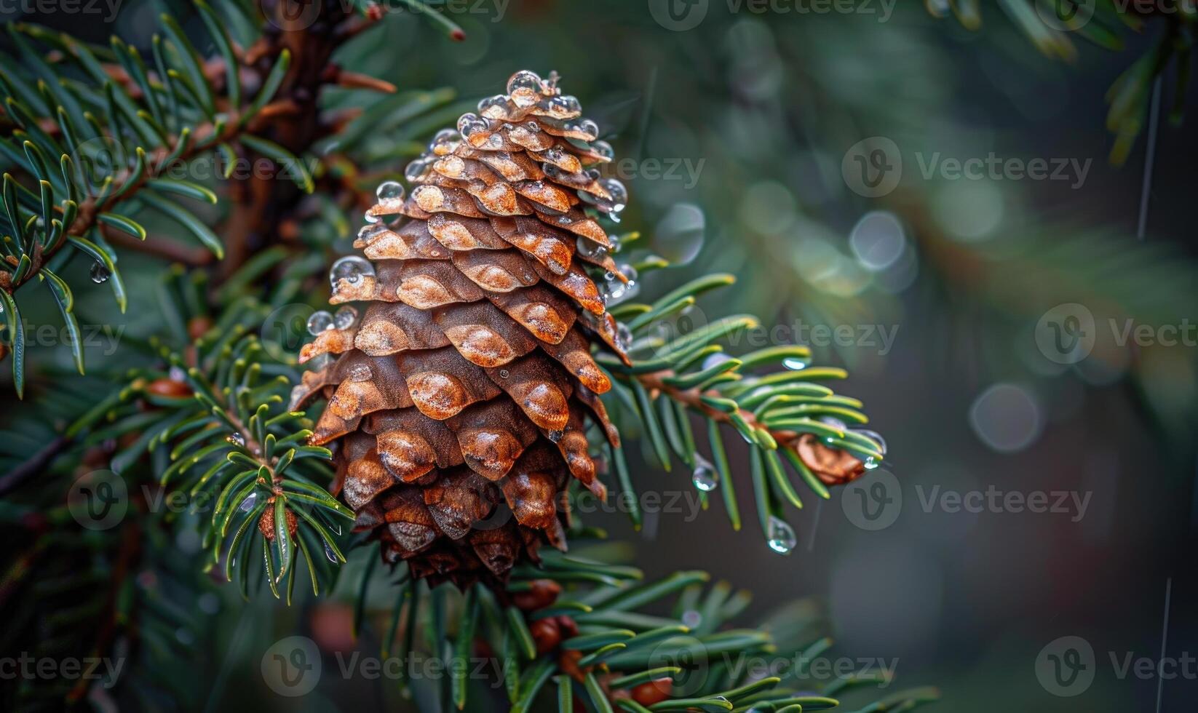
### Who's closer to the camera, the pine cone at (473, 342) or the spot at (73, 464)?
The pine cone at (473, 342) is nearer.

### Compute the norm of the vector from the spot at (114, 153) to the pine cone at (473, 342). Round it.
Close to 7 centimetres.

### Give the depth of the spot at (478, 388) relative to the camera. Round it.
Around 12 centimetres.

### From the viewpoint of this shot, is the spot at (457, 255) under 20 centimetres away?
yes

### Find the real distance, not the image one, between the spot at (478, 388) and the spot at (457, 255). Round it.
Estimated: 2 centimetres.

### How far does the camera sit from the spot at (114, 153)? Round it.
14 centimetres from the camera.

